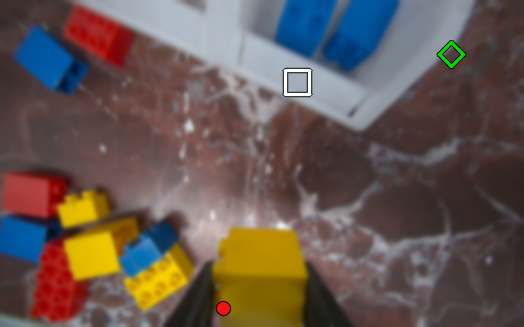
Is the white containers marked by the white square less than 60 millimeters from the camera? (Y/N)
N.
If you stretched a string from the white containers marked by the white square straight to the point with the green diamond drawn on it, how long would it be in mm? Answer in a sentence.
Measured point to point, the white containers marked by the white square and the point with the green diamond drawn on it are 156 millimeters apart.
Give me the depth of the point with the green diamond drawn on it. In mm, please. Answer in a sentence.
Seen from the camera, the point with the green diamond drawn on it lies at a depth of 167 millimeters.
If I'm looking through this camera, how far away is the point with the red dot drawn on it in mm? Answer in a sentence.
The point with the red dot drawn on it is at a depth of 81 millimeters.
